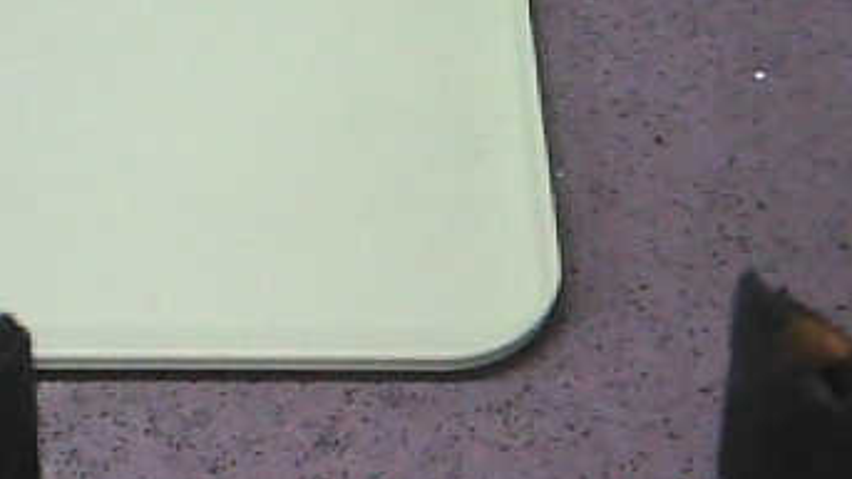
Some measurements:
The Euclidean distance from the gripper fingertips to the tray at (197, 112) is 0.318 metres.
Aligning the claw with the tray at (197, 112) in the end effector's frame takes 0.058 metres to the left and 0.095 metres down.
